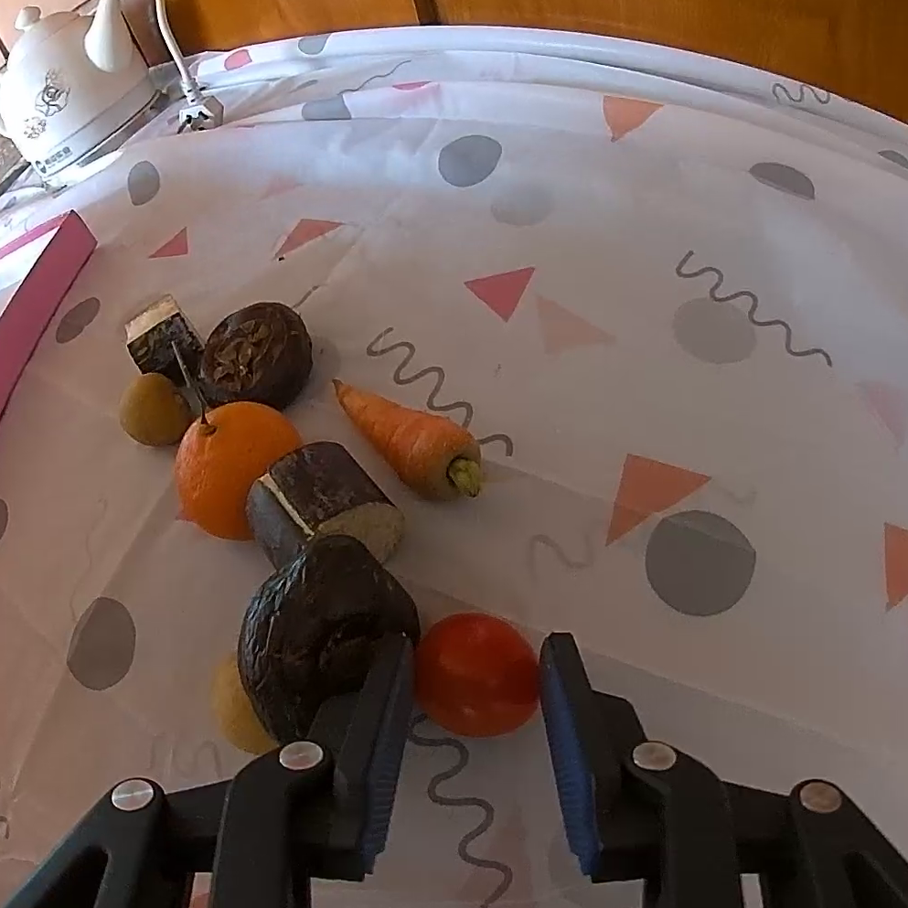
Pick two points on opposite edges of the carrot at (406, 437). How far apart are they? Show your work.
Actual span: about 1.8 cm
Endpoints: (394, 471), (416, 410)
Span in the image = sqrt((416 - 394)^2 + (471 - 410)^2) = 65 px
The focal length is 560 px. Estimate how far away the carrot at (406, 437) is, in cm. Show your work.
Depth = focal length * actual span / span in the image = 560 * 1.8 / 65 = 15.5 cm
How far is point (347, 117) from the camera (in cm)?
24.0
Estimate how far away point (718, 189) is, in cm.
19.0
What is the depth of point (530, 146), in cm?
21.7
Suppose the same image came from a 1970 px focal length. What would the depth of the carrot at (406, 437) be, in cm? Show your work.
Depth = focal length * actual span / span in the image = 1970 * 1.8 / 65 = 54.6 cm
